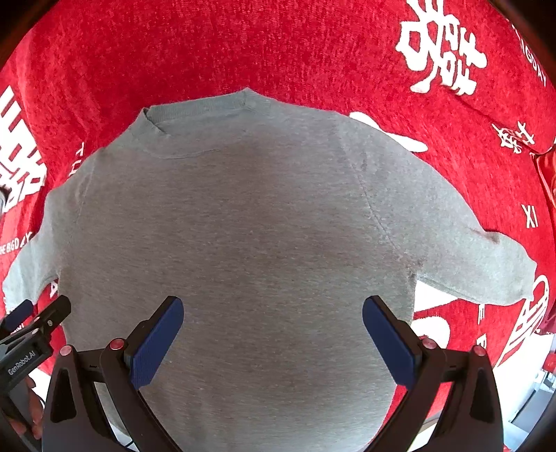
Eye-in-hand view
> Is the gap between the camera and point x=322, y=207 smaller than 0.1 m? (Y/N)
N
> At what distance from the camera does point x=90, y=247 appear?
0.183 m
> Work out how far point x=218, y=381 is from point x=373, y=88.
0.382 m
